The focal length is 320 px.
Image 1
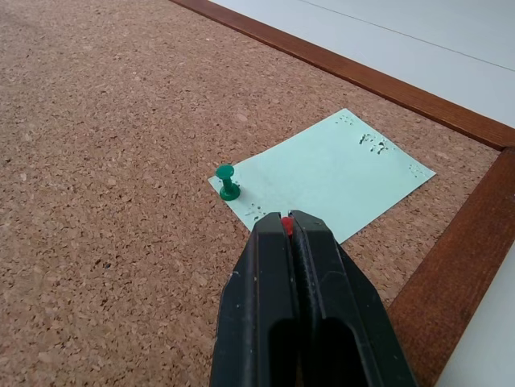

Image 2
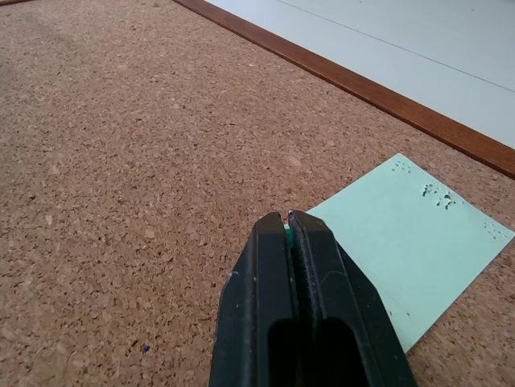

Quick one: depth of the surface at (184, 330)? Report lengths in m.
0.085

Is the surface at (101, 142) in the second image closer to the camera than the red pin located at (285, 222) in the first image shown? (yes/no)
No

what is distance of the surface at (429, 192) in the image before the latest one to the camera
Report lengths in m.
0.119

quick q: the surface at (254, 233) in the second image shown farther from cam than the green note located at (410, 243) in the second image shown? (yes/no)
No

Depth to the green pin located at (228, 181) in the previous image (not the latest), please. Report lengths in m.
0.112

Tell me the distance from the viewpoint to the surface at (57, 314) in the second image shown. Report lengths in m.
0.086

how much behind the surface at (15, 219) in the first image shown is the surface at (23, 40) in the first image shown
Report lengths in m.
0.087

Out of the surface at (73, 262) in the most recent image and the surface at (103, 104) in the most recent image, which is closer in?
surface at (73, 262) in the most recent image

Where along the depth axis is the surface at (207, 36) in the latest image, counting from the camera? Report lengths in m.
0.209

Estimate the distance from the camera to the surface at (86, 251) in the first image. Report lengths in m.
0.102

